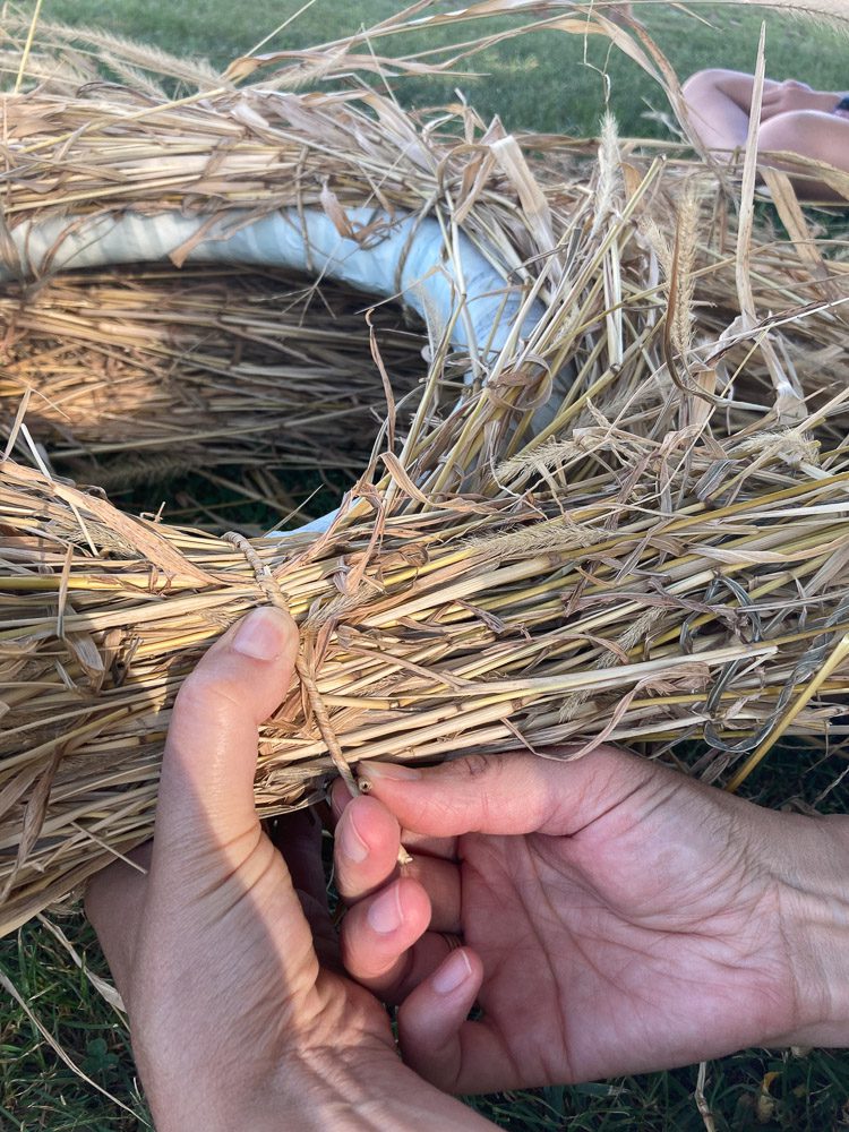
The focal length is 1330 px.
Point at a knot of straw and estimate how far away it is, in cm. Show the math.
Position in the image: (303, 671)
Endpoints: (233, 531), (401, 864)
Size in the image = sqrt((401 - 233)**2 + (864 - 531)**2) = 373 px
True size ~ 8.5 cm
Distance = focal length * true size / size in the image = 1330 * 8.5 / 373 = 30.3 cm
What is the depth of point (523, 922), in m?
0.37
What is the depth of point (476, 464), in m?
0.33
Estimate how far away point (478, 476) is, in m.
0.32
